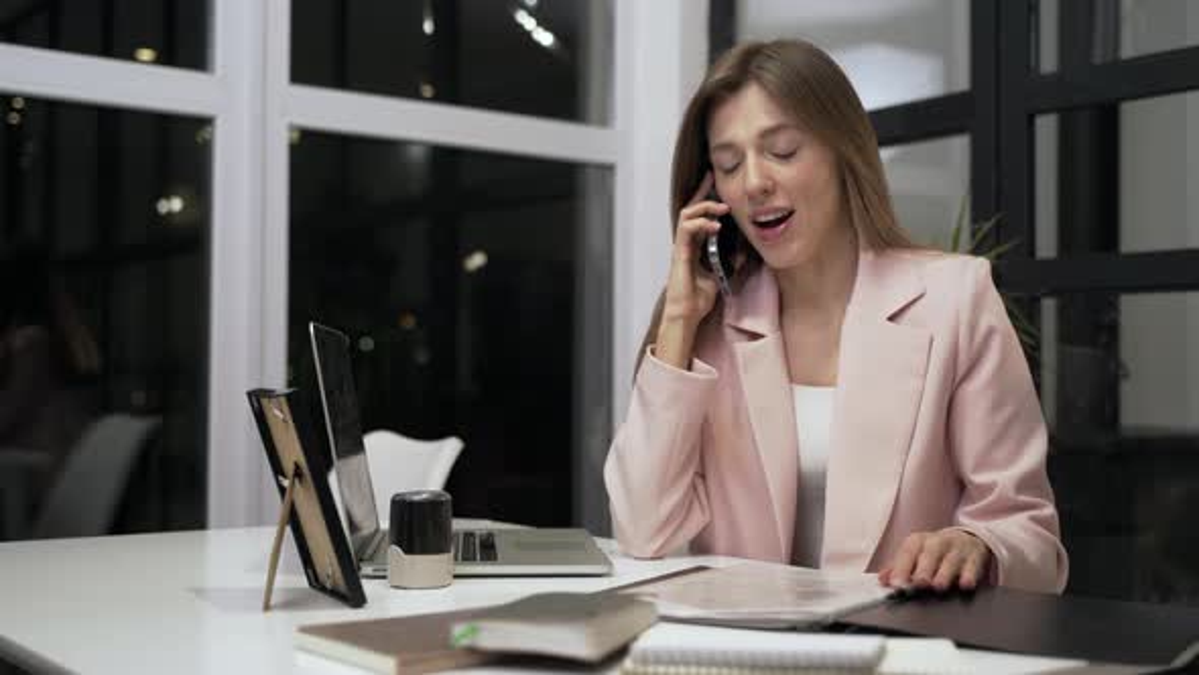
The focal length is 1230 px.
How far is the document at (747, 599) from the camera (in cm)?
123.0
